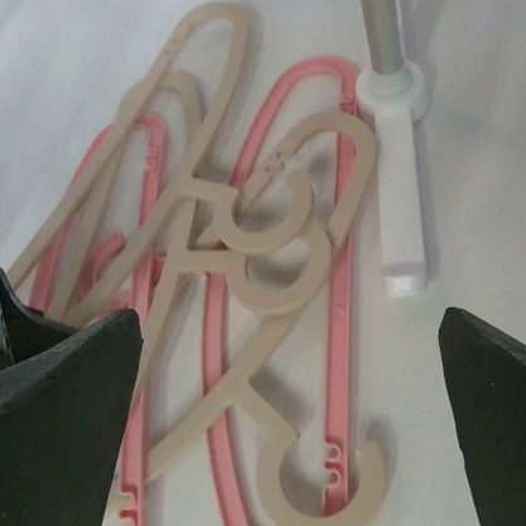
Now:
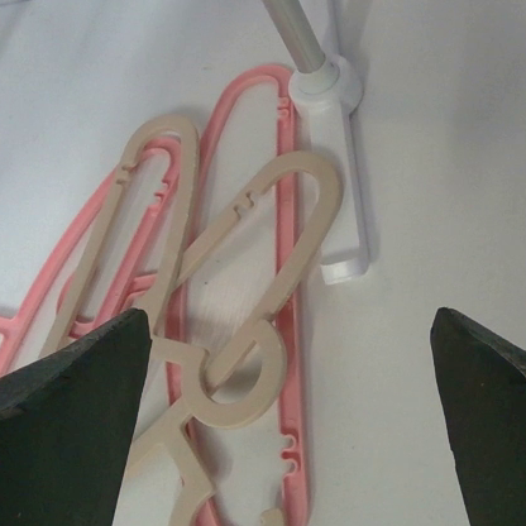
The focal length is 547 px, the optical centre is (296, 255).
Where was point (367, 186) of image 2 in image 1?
[429, 199]
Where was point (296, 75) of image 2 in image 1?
[367, 73]
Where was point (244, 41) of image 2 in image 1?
[303, 27]
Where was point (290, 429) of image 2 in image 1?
[334, 438]
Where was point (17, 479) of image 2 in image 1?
on the gripper
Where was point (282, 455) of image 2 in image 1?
[325, 465]
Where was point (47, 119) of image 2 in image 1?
[76, 73]
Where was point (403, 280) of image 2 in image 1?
[463, 300]
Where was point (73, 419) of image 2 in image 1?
on the gripper
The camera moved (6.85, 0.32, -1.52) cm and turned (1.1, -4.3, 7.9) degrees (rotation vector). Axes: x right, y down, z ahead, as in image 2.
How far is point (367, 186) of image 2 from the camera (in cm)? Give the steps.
Match in image 1: (429, 199)
Lens distortion: small
Corrected for the turn = (429, 199) rotated by (-1.1, 4.3, -7.9) degrees = (464, 188)
Disparity in x = 464 - 367 = 97 px
Pixels from centre = 464 - 296 = 168 px
Depth = (focal length · move right - pixels from centre · move ahead) / disparity = (547 · 6.85 - 168 · (-1.52)) / 97 = (3746.95 - (-255.36)) / 97 = 4002.31 / 97 = 41.3 cm
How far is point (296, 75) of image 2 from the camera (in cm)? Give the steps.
Match in image 1: (367, 73)
Lens distortion: small
Corrected for the turn = (367, 73) rotated by (-1.1, 4.3, -7.9) degrees = (383, 72)
Disparity in x = 383 - 296 = 87 px
Pixels from centre = 383 - 296 = 87 px
Depth = (focal length · move right - pixels from centre · move ahead) / disparity = (547 · 6.85 - 87 · (-1.52)) / 87 = (3746.95 - (-132.24)) / 87 = 3879.19 / 87 = 44.6 cm
